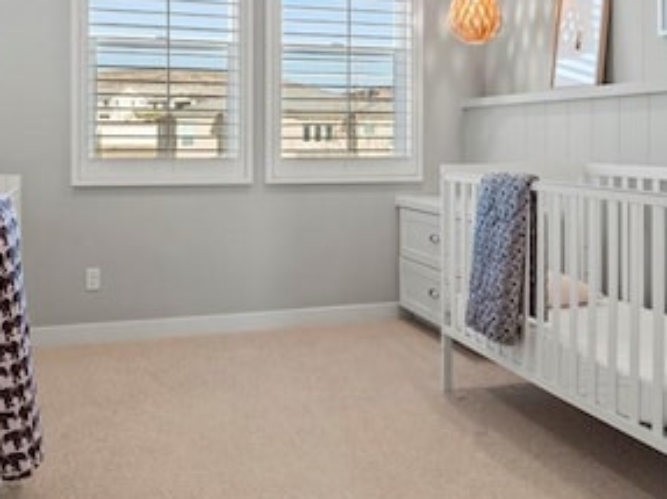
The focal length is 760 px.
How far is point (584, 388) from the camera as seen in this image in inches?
91.4

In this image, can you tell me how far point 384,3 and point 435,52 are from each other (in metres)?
0.40

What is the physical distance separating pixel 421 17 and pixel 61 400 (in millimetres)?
2692

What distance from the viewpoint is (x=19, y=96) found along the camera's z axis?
11.5ft

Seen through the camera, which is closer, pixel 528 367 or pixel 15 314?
pixel 15 314

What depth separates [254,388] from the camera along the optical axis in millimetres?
3138

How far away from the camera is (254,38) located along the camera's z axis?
3.82m

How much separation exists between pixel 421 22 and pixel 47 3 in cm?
199

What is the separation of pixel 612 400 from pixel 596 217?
508 mm

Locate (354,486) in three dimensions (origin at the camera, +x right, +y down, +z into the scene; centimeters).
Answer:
(6, 68, 232)

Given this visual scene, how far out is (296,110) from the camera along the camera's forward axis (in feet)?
13.0

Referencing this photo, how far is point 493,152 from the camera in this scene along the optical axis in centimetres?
413

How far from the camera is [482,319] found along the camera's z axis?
8.75 ft

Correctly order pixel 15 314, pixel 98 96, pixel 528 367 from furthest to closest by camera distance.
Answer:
pixel 98 96 > pixel 528 367 > pixel 15 314

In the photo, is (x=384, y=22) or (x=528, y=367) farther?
(x=384, y=22)

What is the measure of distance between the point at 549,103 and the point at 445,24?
0.86m

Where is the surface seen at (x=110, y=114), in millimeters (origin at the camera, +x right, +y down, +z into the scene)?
(-1114, -678, 3673)

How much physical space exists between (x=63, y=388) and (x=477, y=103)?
8.47ft

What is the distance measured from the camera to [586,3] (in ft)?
11.0

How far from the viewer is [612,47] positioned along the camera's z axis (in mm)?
3271

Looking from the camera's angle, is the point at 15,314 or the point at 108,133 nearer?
the point at 15,314

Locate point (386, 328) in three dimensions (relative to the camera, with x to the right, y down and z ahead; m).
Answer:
(0.27, 0.40, 4.08)

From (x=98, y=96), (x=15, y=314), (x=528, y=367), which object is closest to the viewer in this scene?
(x=15, y=314)
